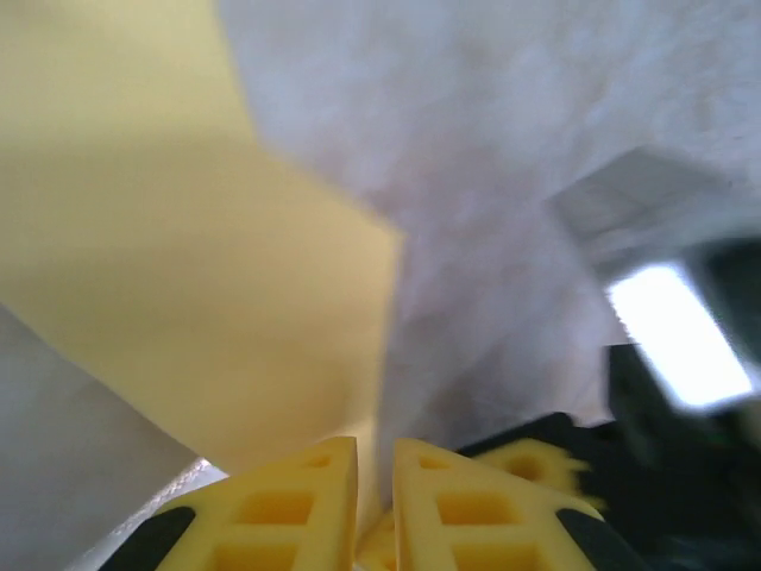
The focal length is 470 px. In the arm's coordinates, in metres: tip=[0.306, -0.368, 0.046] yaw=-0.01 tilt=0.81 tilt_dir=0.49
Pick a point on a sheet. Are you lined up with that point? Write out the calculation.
Sheet: at (178, 262)
Spot straight below the gripper: (301, 422)
Error right in the image ≈ -0.027 m
Error up in the image ≈ 0.040 m
Image right, in the arm's axes = (cos(yaw), sin(yaw)) = (cos(-0.01), sin(-0.01)) = (1.000, -0.010)
Image up, in the arm's axes = (-sin(yaw), cos(yaw)) = (0.010, 1.000)
Move = error right × image right + error up × image up = -0.027 × (1.000, -0.010) + 0.040 × (0.010, 1.000) = (-0.027, 0.040) m
Goal = tip + move = (0.306, -0.368) + (-0.027, 0.040) = (0.279, -0.328) m
Length of the move = √((-0.027)² + 0.040²) = 0.048 m
Lined up (within 0.02 m)? 0.048 ≥ 0.02, so no
